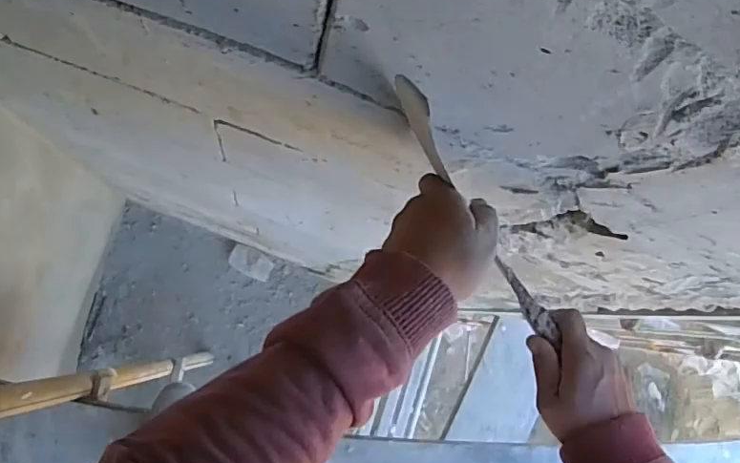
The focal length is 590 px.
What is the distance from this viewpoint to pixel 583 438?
391mm

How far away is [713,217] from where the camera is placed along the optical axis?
0.354 m

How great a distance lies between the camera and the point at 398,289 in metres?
0.346

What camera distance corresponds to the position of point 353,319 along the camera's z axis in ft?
1.098

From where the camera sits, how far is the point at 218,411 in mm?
300

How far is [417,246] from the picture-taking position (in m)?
0.394

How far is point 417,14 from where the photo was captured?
0.924ft
